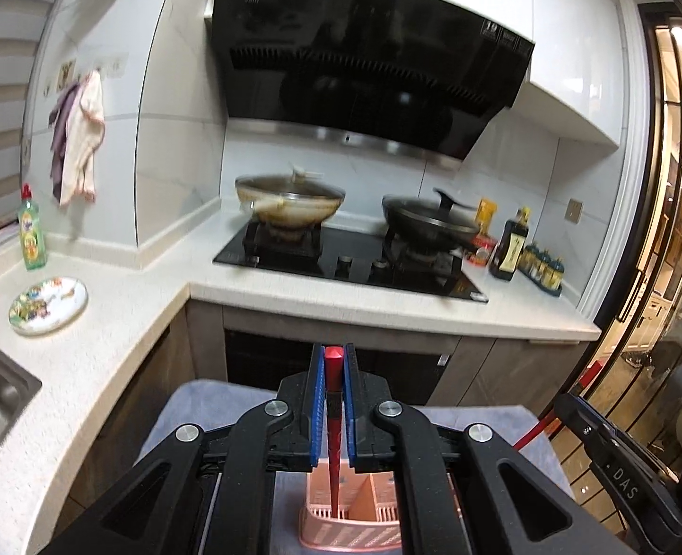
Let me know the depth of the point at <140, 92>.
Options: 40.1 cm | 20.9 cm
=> 40.1 cm
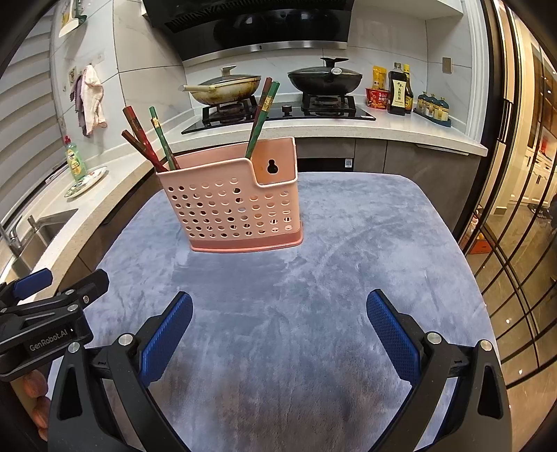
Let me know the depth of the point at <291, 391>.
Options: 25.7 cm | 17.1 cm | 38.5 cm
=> 17.1 cm
